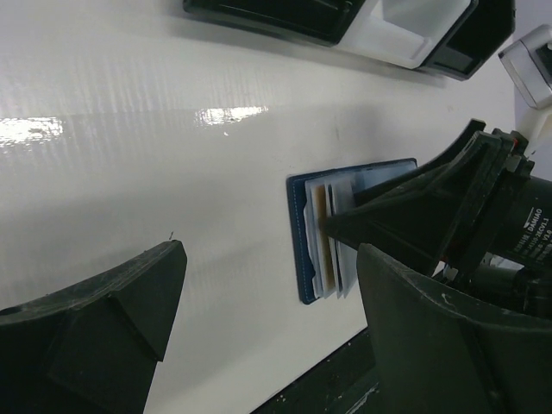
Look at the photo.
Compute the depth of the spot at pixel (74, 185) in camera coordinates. Its depth is about 6.6in.
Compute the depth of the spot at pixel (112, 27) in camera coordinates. Its depth is about 7.0in.
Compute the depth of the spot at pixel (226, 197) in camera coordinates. Its depth is about 8.9in.
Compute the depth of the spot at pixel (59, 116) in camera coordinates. Its depth is about 6.4in.
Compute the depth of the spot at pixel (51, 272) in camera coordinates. Its depth is about 6.4in.
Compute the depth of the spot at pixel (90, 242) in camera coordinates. Its depth is about 6.8in.
